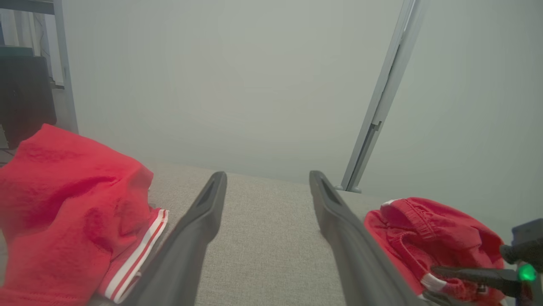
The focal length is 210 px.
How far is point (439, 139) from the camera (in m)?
0.72
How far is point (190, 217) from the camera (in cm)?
7.6
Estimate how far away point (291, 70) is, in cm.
64.4
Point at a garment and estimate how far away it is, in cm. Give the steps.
Position in the image: (424, 230)
Edge pixels: (429, 288), (443, 205)
Apparent size = sqrt((443 - 429)**2 + (288 - 205)**2) = 84 px
Real size ~ 10.6 cm
Distance = focal length * real size / apparent size = 210 * 10.6 / 84 = 26.5 cm
